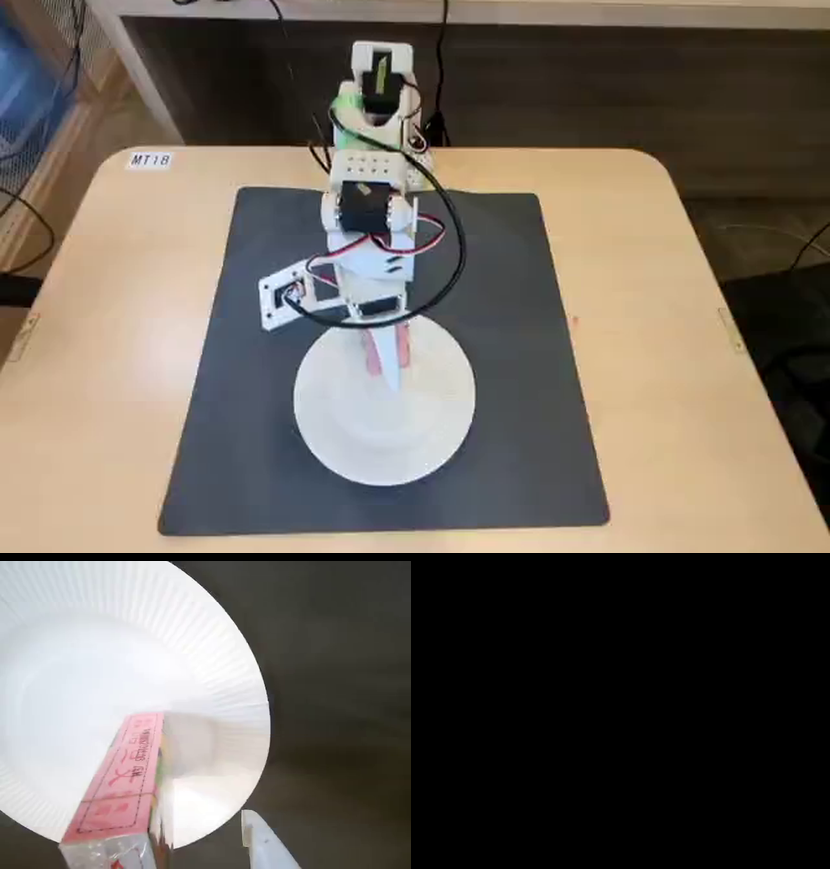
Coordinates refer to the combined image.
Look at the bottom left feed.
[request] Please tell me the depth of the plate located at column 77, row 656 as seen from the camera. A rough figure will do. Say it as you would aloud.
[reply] thirteen centimetres
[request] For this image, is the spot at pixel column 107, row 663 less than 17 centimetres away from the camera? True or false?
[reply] true
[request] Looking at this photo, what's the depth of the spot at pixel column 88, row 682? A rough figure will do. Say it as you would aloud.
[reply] thirteen centimetres
